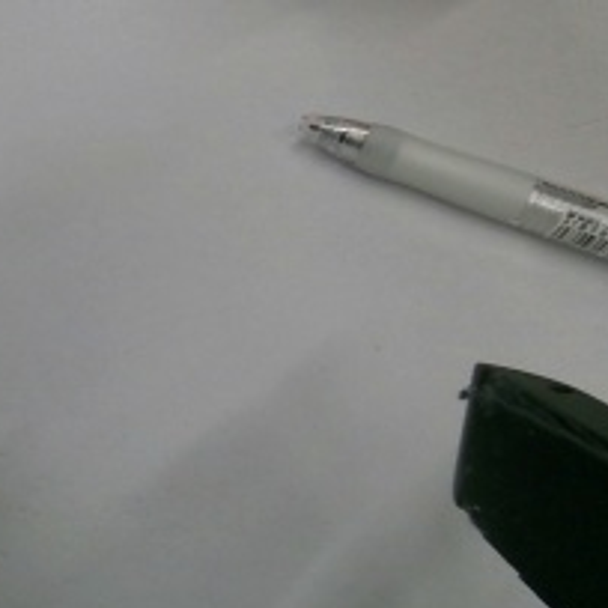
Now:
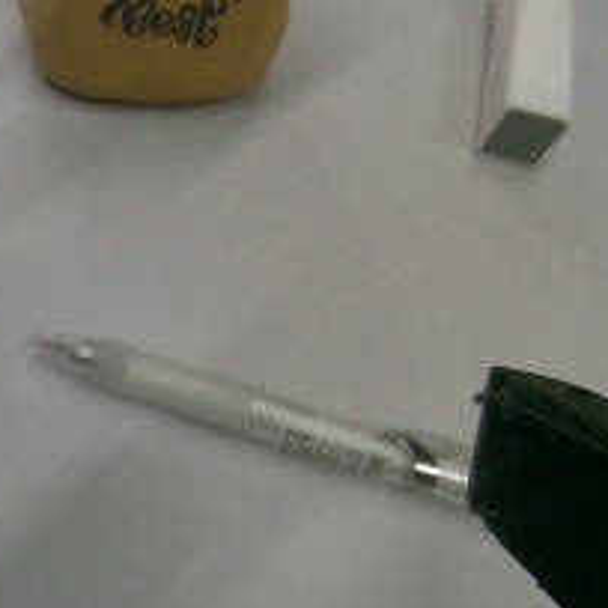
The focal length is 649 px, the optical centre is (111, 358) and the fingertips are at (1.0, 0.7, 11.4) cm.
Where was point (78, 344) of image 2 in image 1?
[350, 127]
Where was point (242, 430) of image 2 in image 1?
[515, 220]
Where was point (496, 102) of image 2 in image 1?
out of view
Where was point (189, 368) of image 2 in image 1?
[465, 155]
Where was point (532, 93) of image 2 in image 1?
out of view
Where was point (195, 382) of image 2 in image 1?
[471, 170]
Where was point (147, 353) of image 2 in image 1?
[422, 139]
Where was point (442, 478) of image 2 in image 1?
out of view
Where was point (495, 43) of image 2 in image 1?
out of view
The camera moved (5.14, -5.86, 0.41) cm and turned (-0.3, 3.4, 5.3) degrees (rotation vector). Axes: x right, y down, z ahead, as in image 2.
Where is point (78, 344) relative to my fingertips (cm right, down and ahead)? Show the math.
In image 1: (350, 127)
Lens distortion: small
With the camera's turn undone = (350, 127) rotated by (0.3, -3.4, -5.3) degrees = (286, 109)
Shift in y = 109 - 344 = -235 px
Pixels from centre = 109 - 358 = -249 px
Depth = (focal length * move down - pixels from centre * move ahead) / shift = (649 * (-5.86) - (-249) * 0.41) / (-235) = (-3803.14 - (-102.09)) / (-235) = -3701.05 / (-235) = 15.7 cm
Right of the camera = (x - centre x) * depth / focal length = (78 - 111) * 15.7 / 649 = -0.8 cm
Down from the camera = (y - centre y) * depth / focal length = (344 - 358) * 15.7 / 649 = -0.3 cm
Offset = (right, down, depth) - fingertips = (-0.8, -0.3, 15.7) - (1.0, 0.7, 11.4) = (-1.8, -1.0, 4.3) cm
Would closing now pinch that exact spot? no
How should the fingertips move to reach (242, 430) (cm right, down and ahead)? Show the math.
In image 1: (515, 220)
Lens distortion: small
With the camera's turn undone = (515, 220) rotated by (0.3, -3.4, -5.3) degrees = (450, 187)
Shift in y = 187 - 430 = -243 px
Pixels from centre = 187 - 358 = -171 px
Depth = (focal length * move down - pixels from centre * move ahead) / shift = (649 * (-5.86) - (-171) * 0.41) / (-243) = (-3803.14 - (-70.11)) / (-243) = -3733.03 / (-243) = 15.4 cm
Right of the camera = (x - centre x) * depth / focal length = (242 - 111) * 15.4 / 649 = 3.1 cm
Down from the camera = (y - centre y) * depth / focal length = (430 - 358) * 15.4 / 649 = 1.7 cm
Offset = (right, down, depth) - fingertips = (3.1, 1.7, 15.4) - (1.0, 0.7, 11.4) = (2.1, 1.0, 4.0) cm
Would closing now pinch that exact spot? no
